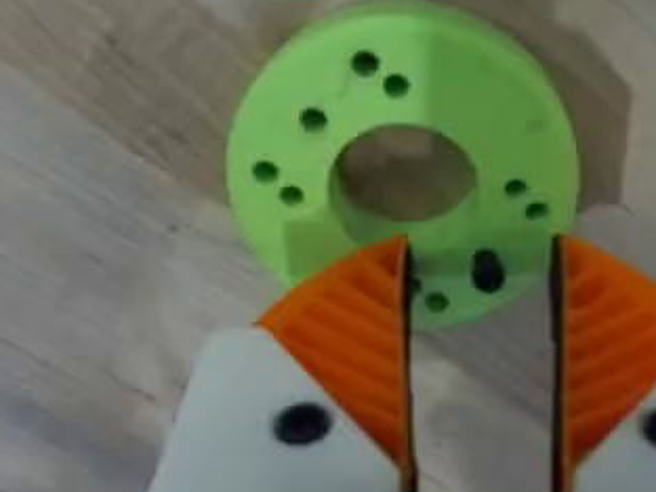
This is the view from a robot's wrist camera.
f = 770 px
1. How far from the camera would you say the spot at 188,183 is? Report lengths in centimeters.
22.2 cm
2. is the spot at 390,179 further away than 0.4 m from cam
nope
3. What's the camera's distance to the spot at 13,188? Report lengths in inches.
9.1 in
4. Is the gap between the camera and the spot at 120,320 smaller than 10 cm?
nope
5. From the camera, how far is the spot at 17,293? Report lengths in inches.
9.8 in
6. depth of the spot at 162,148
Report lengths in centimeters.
21.7 cm
